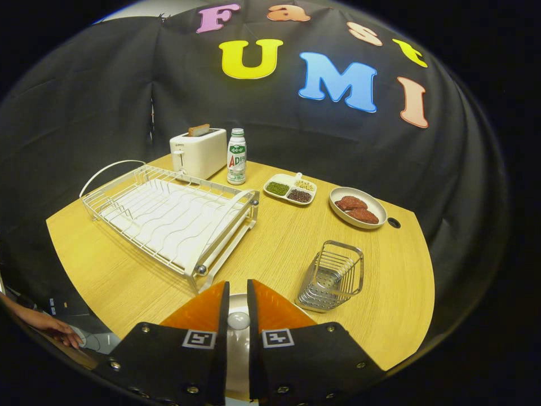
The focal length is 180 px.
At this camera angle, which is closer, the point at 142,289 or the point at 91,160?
the point at 142,289

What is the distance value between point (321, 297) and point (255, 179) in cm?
49.6

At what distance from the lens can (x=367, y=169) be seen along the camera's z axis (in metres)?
0.766

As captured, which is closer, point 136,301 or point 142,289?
point 136,301

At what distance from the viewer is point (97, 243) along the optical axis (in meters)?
0.266

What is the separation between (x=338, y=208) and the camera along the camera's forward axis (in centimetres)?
49.6

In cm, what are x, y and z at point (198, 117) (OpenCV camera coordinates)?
(-34.6, -50.9, 79.8)

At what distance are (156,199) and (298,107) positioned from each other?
686mm

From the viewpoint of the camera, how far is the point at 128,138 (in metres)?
0.727

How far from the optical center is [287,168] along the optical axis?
866mm

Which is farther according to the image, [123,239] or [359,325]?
[123,239]

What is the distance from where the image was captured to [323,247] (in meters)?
0.269

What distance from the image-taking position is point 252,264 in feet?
1.056

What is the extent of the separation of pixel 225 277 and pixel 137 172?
46.5 centimetres

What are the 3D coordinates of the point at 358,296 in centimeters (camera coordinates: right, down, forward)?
(17.6, 19.6, 27.7)

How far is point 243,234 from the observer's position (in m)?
0.366

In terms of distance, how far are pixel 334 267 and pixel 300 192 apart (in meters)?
0.318

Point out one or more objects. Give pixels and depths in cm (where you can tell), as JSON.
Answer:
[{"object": "pale plate", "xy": [237, 353]}, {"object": "spoon", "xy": [239, 321]}, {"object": "bottle", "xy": [237, 157], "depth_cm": 52.7}, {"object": "wooden table", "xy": [269, 259], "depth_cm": 33.9}]
